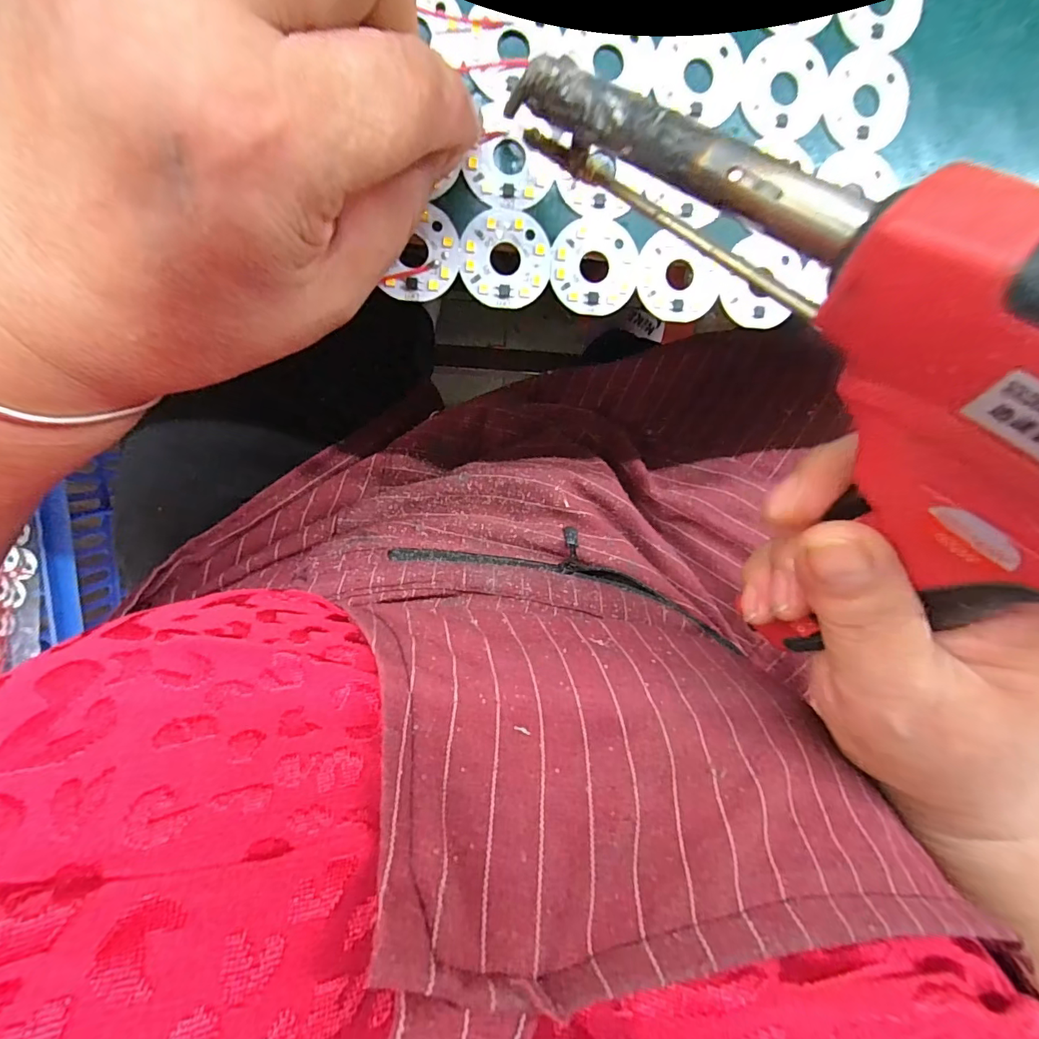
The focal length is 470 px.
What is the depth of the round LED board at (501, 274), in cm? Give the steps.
Edges: (505, 209), (505, 309)
Real span ~ 3.4 cm
Apparent span = 309 - 209 = 100 px
Depth = focal length * real span / apparent span = 470 * 3.4 / 100 = 16.0 cm
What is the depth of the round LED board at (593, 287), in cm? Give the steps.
Edges: (595, 218), (595, 317)
Real span ~ 3.4 cm
Apparent span = 317 - 218 = 99 px
Depth = focal length * real span / apparent span = 470 * 3.4 / 99 = 16.1 cm
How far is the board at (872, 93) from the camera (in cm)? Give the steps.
Edges: (866, 49), (866, 149)
Real span ~ 3.5 cm
Apparent span = 149 - 49 = 100 px
Depth = focal length * real span / apparent span = 470 * 3.5 / 100 = 16.4 cm
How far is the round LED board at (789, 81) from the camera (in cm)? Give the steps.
Edges: (784, 35), (784, 140)
Real span ~ 3.5 cm
Apparent span = 140 - 35 = 105 px
Depth = focal length * real span / apparent span = 470 * 3.5 / 105 = 15.7 cm
